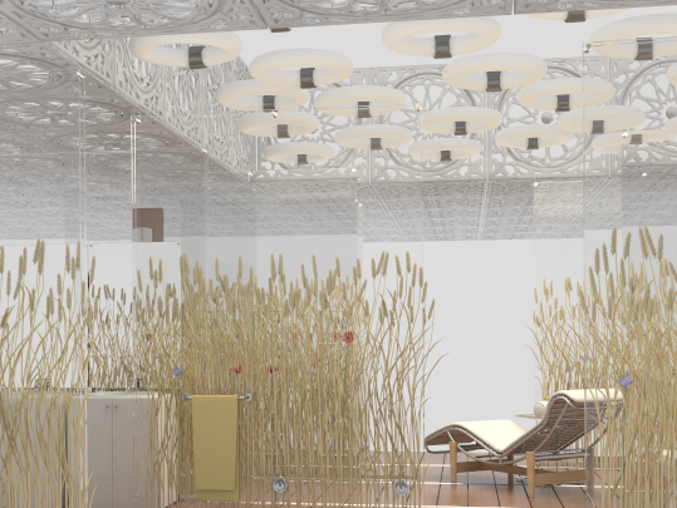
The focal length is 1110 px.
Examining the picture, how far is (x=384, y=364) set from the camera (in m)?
6.69

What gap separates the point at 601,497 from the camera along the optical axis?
529 cm

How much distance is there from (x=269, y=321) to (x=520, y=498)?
2.71 metres

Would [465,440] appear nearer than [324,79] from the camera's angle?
No

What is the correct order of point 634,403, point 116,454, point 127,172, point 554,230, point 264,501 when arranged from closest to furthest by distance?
1. point 634,403
2. point 264,501
3. point 116,454
4. point 127,172
5. point 554,230

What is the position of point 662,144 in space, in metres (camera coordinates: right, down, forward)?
(1.50, -0.50, 5.38)

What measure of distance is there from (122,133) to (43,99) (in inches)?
113

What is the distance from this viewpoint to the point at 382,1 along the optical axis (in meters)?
5.39

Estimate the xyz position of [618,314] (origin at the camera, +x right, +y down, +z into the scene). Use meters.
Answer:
(1.31, 0.29, 5.34)

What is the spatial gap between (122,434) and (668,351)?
12.6ft

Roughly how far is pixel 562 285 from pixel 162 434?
4752mm

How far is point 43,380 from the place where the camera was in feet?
18.5

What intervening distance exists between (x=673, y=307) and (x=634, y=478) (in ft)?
2.68

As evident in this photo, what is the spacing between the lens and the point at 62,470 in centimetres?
559

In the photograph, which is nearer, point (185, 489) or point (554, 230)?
point (185, 489)

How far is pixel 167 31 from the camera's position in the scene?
5779mm

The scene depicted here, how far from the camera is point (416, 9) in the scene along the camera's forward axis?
549 cm

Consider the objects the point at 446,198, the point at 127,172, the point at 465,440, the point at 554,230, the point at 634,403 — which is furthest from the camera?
the point at 446,198

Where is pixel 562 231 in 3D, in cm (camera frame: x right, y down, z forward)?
(202, -20, 1034)

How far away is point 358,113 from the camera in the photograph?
22.4ft

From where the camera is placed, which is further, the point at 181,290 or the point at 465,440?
the point at 465,440

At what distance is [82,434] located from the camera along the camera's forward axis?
5.66 m

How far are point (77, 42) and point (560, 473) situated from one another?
15.7 ft
